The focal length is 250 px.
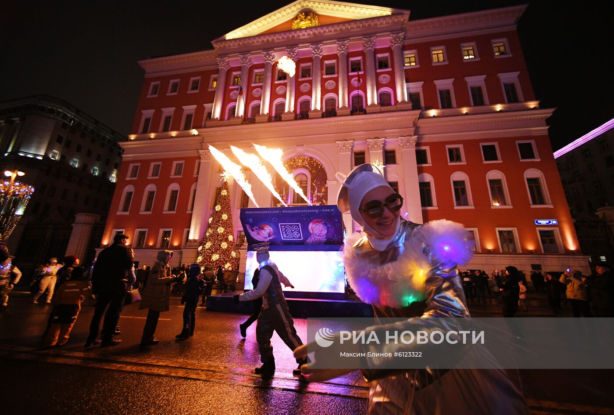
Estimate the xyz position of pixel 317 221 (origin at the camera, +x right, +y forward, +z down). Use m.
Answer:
(0.48, 11.66, 0.68)

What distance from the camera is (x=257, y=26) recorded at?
26531mm

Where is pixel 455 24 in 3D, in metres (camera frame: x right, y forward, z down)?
(13.75, 23.02, -16.94)

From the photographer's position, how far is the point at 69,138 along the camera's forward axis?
3956 centimetres

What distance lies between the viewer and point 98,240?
23.5m

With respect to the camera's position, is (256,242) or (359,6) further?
(359,6)

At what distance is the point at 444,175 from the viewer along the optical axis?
1981cm

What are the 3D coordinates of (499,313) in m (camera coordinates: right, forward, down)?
(7.44, 9.61, 4.10)

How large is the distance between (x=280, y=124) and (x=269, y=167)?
4077 millimetres

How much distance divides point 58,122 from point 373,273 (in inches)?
2147

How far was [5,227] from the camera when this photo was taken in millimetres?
23891

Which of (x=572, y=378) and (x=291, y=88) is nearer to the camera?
(x=572, y=378)

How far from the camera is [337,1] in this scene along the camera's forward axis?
24766 mm

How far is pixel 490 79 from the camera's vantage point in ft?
70.9

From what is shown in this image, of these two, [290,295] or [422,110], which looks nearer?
[290,295]

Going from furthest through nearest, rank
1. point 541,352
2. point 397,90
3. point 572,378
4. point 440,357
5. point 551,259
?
point 397,90 > point 551,259 > point 541,352 > point 572,378 > point 440,357

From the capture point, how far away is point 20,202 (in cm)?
2984

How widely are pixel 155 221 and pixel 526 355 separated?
85.0 feet

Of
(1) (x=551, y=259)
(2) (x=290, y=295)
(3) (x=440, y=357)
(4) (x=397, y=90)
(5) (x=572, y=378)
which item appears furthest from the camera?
(4) (x=397, y=90)

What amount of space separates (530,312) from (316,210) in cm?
950

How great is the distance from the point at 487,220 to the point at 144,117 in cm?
3436

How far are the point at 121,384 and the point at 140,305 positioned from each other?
2.10 metres

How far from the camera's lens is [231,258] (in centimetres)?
1778
